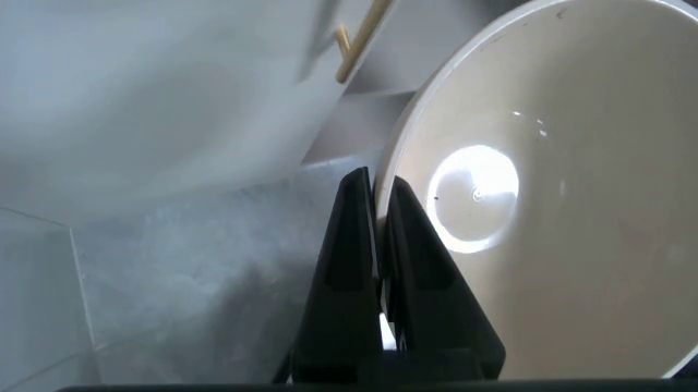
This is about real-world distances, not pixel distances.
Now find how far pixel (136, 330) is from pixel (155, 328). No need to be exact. 3 centimeters
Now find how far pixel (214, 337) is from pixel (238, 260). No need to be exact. 16 centimeters
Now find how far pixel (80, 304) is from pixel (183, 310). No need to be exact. 18 centimeters
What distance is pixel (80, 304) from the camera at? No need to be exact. 66 centimeters
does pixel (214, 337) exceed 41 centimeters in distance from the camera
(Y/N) Y
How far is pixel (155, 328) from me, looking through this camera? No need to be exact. 71 centimeters
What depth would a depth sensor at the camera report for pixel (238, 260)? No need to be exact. 78 centimeters
